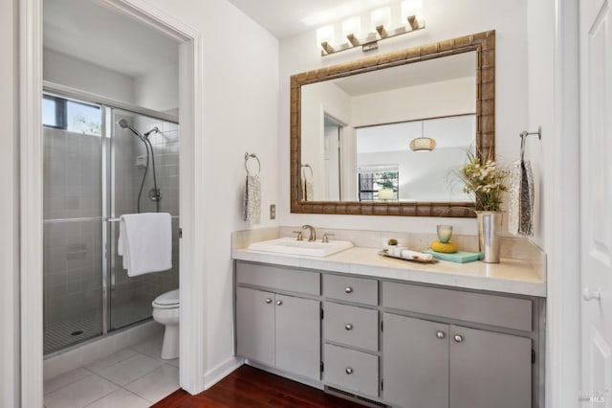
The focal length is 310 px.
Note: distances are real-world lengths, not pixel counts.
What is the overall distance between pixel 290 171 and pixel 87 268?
2.08 meters

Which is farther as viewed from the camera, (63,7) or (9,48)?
(63,7)

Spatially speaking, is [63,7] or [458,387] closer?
[458,387]

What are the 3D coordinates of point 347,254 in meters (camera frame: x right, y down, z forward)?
(0.27, 0.33, 2.07)

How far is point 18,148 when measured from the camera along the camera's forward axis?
1231mm

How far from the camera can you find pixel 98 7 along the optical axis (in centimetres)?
226

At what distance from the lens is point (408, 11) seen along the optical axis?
2094 millimetres

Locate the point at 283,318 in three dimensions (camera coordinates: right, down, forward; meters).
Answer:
(-0.15, 0.75, 2.04)

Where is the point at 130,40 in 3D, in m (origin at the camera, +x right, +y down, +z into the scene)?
(-1.55, -1.44, 2.76)

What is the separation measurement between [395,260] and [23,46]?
199cm

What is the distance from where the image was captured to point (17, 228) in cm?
123

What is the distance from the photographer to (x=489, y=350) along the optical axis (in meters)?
1.45

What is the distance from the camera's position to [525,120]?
1.82 metres

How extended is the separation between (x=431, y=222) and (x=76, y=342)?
108 inches

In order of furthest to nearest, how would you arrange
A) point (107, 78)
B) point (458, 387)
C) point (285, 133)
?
1. point (107, 78)
2. point (285, 133)
3. point (458, 387)

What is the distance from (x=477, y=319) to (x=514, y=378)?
0.91ft

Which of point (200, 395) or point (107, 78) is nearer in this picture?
point (200, 395)

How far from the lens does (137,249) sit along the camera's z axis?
8.45ft

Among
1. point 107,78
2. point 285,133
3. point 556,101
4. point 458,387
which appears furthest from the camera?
point 107,78

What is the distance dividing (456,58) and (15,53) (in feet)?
7.52

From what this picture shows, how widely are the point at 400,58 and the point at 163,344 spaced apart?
113 inches

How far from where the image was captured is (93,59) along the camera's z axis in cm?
313

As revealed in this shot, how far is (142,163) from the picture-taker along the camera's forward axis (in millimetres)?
3217
